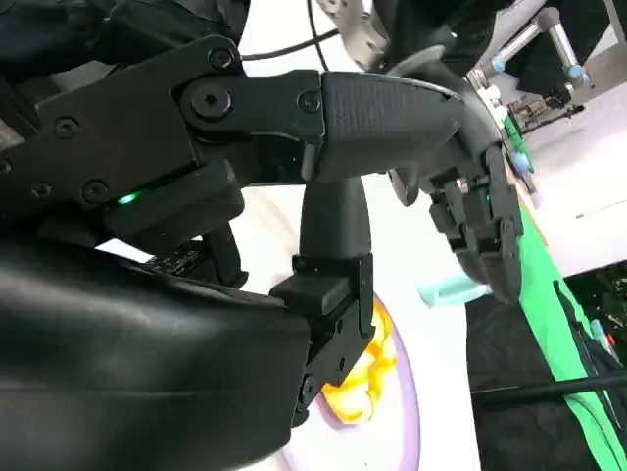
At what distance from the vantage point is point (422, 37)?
8.13 inches

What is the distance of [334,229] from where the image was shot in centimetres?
12.7

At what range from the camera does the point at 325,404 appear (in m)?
0.28

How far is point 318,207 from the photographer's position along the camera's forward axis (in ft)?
0.42
